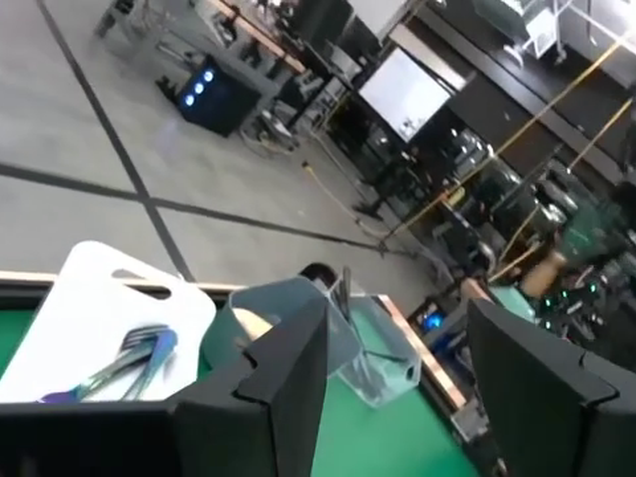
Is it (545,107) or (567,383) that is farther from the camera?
(545,107)

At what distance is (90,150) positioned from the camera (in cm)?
225.2

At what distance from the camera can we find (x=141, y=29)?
11.111 ft

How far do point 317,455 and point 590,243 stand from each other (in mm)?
399

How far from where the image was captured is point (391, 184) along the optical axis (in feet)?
17.620

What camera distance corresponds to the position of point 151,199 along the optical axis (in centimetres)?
229.3

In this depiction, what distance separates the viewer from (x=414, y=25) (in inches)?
206.40

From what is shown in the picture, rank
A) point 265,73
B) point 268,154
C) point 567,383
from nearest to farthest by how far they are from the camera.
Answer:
point 567,383 → point 265,73 → point 268,154

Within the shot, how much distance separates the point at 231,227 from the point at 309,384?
103.25 inches

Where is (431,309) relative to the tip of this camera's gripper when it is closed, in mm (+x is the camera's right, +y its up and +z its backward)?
(745, -458, -2724)

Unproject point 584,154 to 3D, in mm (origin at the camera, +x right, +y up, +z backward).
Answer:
(2949, 932, -4468)

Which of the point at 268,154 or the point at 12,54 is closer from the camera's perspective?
the point at 12,54

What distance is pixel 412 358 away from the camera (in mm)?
727

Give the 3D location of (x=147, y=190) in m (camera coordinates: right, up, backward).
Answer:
(-0.879, 0.251, -2.328)

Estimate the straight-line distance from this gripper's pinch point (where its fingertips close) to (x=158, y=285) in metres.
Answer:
0.380

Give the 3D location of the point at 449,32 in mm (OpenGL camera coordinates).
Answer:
(1603, 2502, -5081)

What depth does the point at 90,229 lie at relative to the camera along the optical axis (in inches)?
71.94

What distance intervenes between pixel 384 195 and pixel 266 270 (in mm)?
3164

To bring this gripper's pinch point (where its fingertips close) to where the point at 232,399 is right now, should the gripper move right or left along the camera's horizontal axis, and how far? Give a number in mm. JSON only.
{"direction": "left", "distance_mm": 32}

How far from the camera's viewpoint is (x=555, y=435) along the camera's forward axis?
64mm

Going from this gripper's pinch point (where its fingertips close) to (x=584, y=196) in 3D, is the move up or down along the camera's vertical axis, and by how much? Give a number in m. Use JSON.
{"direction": "up", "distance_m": 0.069}

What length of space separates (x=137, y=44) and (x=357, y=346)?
3470 mm

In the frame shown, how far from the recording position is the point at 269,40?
345.4 cm

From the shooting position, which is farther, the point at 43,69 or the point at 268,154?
the point at 268,154

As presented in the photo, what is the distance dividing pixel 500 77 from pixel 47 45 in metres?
4.356

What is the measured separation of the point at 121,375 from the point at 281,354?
37.8 cm

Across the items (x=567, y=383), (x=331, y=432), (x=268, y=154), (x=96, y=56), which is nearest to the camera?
(x=567, y=383)
